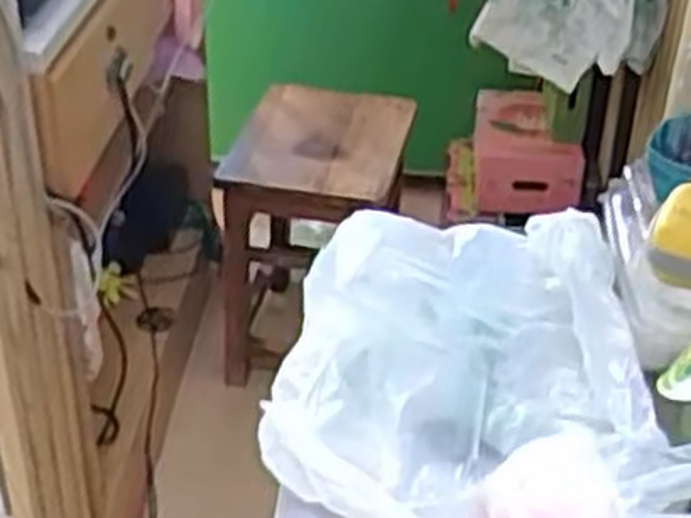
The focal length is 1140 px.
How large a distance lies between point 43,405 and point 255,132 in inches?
30.49

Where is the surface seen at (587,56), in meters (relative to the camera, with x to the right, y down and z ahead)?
(0.385, -0.323, 1.812)

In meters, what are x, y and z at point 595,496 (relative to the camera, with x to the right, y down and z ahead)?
(0.027, 0.026, 0.122)

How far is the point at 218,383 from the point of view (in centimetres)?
206.6

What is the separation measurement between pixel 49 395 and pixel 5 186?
0.264 meters

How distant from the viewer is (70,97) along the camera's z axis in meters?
1.306

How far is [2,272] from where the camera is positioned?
3.809 feet

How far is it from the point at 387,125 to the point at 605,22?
40.1cm

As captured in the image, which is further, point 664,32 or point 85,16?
point 664,32

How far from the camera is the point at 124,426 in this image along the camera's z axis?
1.767 meters

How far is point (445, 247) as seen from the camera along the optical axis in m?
0.900

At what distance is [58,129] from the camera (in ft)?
4.168

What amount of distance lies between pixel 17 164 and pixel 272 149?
759 millimetres

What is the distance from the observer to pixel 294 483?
2.482ft

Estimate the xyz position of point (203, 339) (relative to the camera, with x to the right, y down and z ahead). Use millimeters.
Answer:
(-254, 147, 2065)

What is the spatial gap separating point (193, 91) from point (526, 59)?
0.739 meters

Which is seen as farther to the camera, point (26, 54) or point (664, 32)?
point (664, 32)

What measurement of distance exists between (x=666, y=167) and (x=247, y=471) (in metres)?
1.325

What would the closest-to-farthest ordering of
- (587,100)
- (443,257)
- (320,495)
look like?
(320,495) < (443,257) < (587,100)

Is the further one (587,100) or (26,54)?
(587,100)

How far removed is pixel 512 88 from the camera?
2.241m

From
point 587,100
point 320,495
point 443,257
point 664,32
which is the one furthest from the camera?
point 587,100

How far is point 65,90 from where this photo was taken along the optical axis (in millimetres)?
1293
